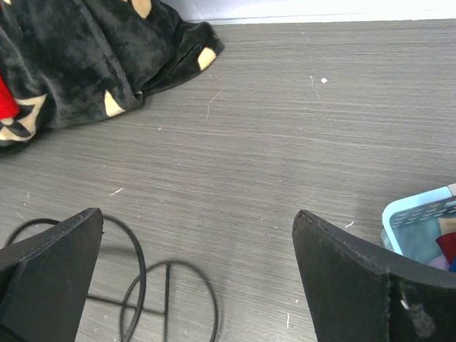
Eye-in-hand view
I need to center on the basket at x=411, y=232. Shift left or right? right
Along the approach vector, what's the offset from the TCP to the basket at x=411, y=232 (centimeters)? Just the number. 10.0
